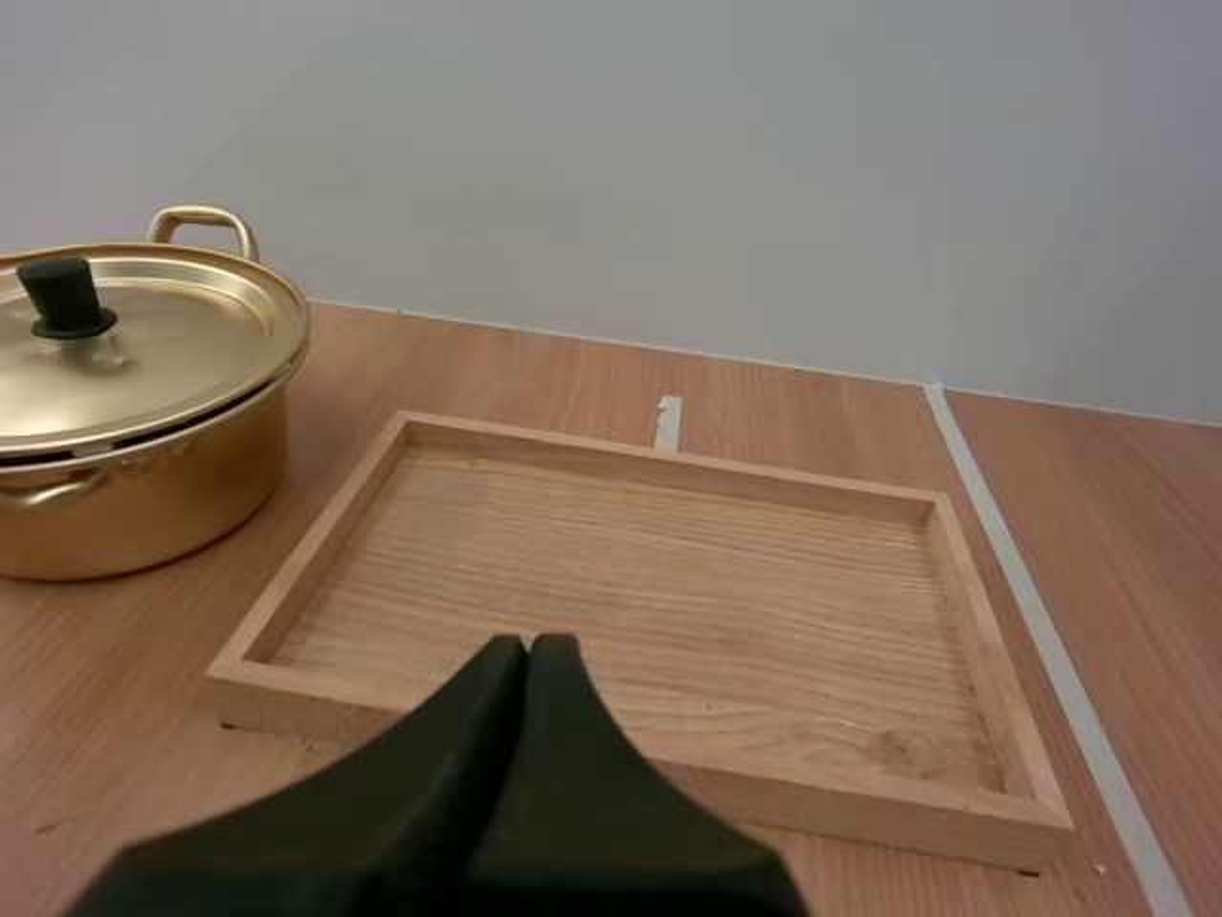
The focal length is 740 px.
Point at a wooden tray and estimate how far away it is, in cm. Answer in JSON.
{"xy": [787, 629], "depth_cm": 28.2}
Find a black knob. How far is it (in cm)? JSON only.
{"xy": [62, 287], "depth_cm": 26.9}
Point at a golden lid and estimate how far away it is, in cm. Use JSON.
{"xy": [193, 329], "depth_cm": 30.0}
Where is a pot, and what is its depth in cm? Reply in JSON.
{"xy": [149, 354], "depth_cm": 27.7}
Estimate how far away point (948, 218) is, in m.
0.406
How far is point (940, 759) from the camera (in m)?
0.241
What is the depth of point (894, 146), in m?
0.387
